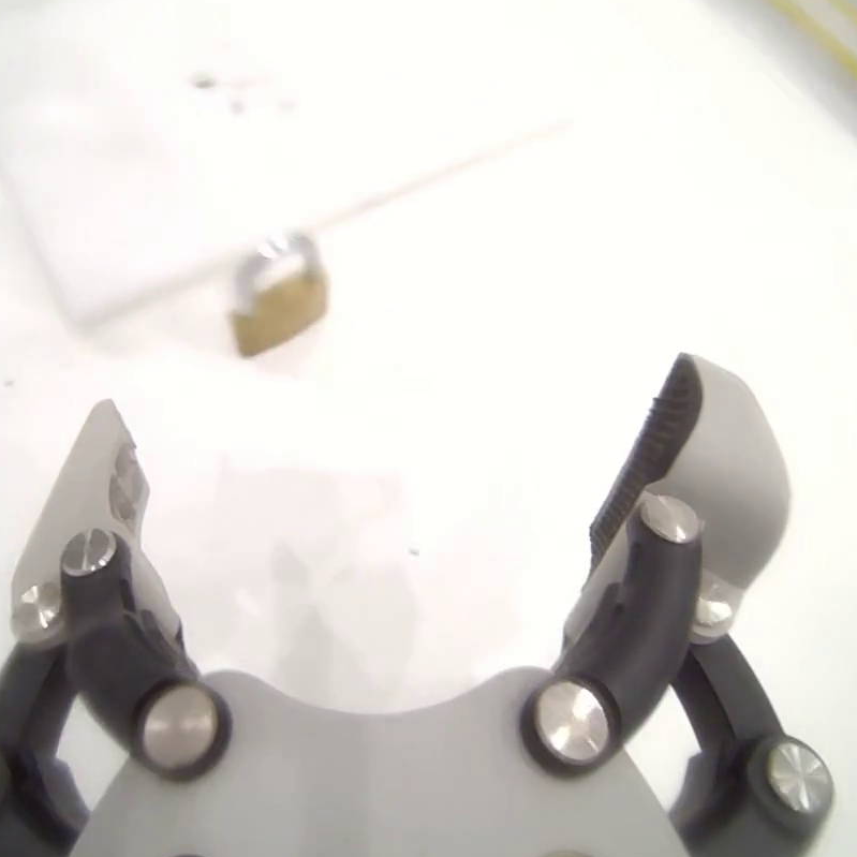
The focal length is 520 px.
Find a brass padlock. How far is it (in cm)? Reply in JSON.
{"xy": [280, 285], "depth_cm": 20.4}
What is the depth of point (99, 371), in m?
0.22
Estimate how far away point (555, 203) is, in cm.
28.6
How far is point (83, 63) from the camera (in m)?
0.27
